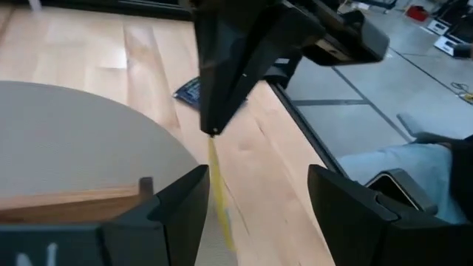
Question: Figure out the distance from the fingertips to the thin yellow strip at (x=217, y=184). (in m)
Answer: Roughly 0.115m.

